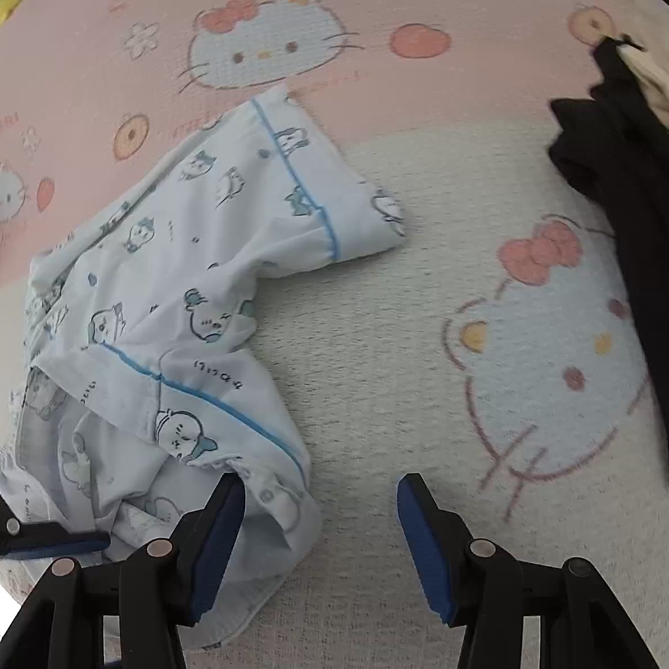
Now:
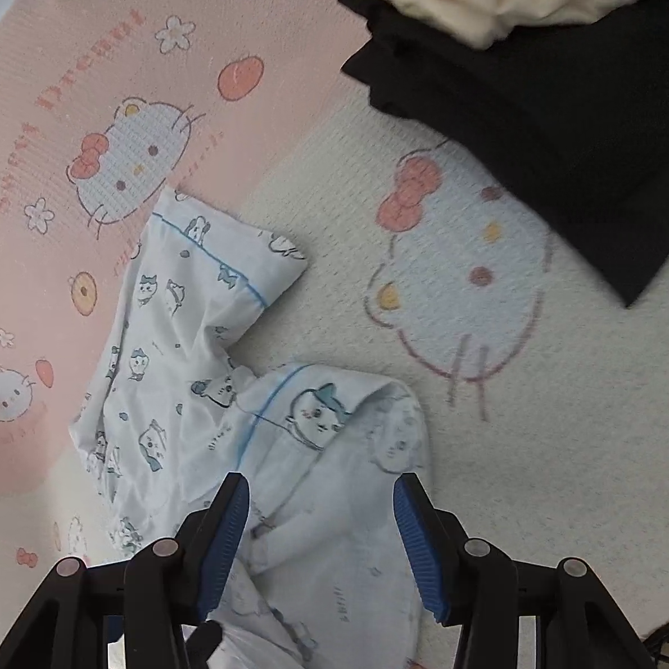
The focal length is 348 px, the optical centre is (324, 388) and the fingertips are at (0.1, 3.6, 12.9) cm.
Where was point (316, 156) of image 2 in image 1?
[461, 153]
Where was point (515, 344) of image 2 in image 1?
[572, 464]
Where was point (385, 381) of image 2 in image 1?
[425, 420]
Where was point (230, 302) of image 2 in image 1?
[299, 234]
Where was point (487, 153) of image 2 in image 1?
[638, 274]
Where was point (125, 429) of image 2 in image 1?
[86, 294]
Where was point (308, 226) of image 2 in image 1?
[420, 209]
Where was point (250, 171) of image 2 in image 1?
[380, 122]
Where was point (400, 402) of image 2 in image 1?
[430, 453]
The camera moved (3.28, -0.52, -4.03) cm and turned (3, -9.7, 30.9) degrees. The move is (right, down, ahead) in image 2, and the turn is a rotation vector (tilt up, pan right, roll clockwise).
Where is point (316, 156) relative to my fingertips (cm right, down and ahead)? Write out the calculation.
Match in image 1: (461, 153)
Lens distortion: large, but it has little effect on this depth
Corrected for the turn = (461, 153) rotated by (-3, 9.7, -30.9) degrees = (382, 115)
Parallax in x = 382 - 316 = 66 px
Pixels from centre = 382 - 324 = 58 px
Depth = (focal length · move right - pixels from centre · move ahead) / parallax = (348 · 3.28 - 58 · (-4.03)) / 66 = (1141.44 - (-233.74)) / 66 = 1375.18 / 66 = 20.8 cm
Right of the camera ≈ -0.6 cm
Down from the camera ≈ -16.6 cm
Offset = (right, down, depth) - fingertips = (-0.6, -16.6, 20.8) - (0.1, 3.6, 12.9) = (-0.7, -20.2, 7.9) cm
Is that point where the fingertips would close? no
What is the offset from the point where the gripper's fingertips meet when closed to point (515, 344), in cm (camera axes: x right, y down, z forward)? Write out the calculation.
Match in image 1: (572, 464)
Lens distortion: too large to triangulate
Depth ≈ 12.6 cm
Right of the camera ≈ 7.9 cm
Down from the camera ≈ -1.8 cm
Offset = (right, down, depth) - fingertips = (7.9, -1.8, 12.6) - (0.1, 3.6, 12.9) = (7.8, -5.4, -0.3) cm
Is that point where the fingertips would close? no
